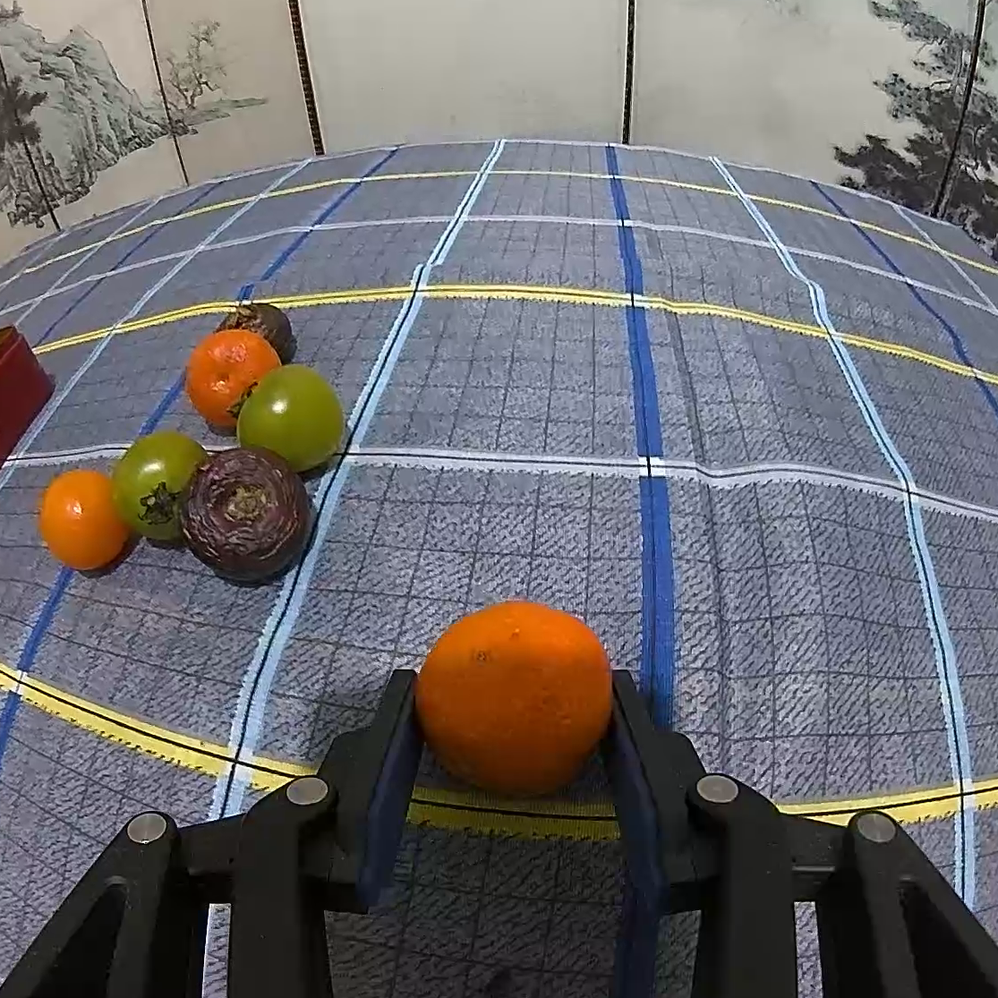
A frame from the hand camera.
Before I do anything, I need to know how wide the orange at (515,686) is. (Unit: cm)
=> The span of the orange at (515,686) from edge to edge is 3.6 cm.
